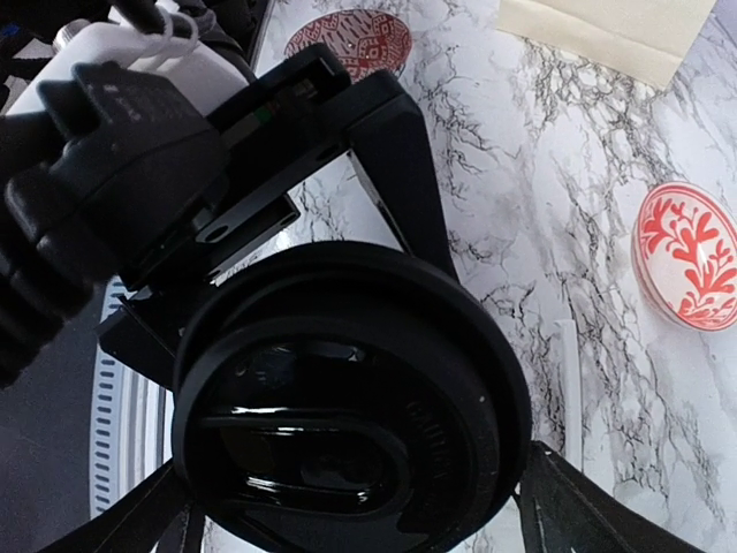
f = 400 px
Q: Distance of the bag at pixel 643,39 from the lens? Reply in plain English.
A: It's roughly 28.0 cm from the lens.
Q: Up or down from the gripper's aim in the wrist cam: how far to the bag at pixel 643,39? Reply in plain English.
A: 17.8 cm up in the wrist view.
Q: left/right distance from the fingertips to the bag at pixel 643,39
Reply in plain English.
A: I'd say 28.7 cm right.
